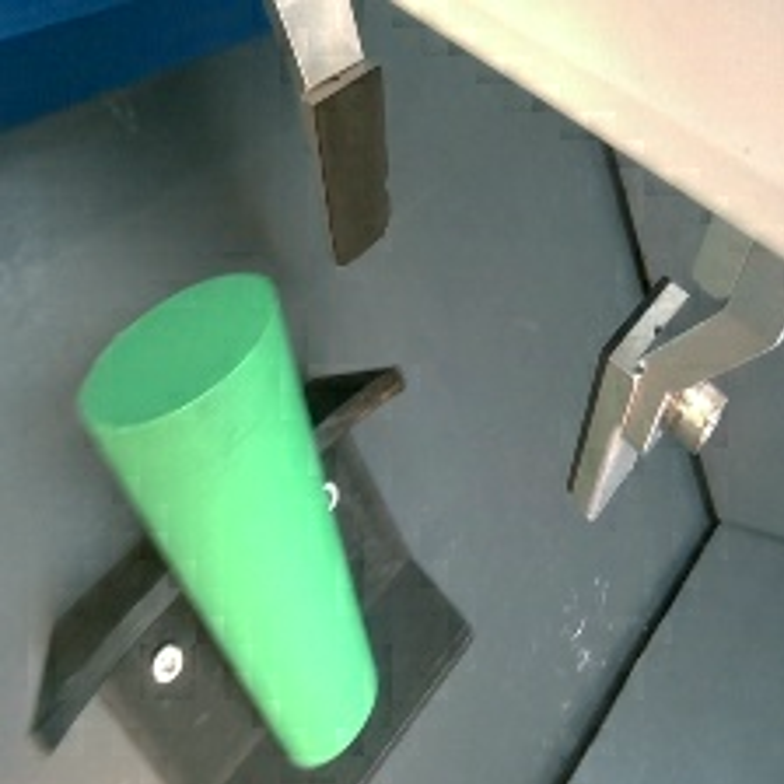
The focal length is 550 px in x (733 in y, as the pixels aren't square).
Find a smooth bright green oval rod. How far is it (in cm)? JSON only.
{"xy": [197, 407], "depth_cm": 10.6}
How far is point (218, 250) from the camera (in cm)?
21.6
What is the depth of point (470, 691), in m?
0.290
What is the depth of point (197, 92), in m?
0.209
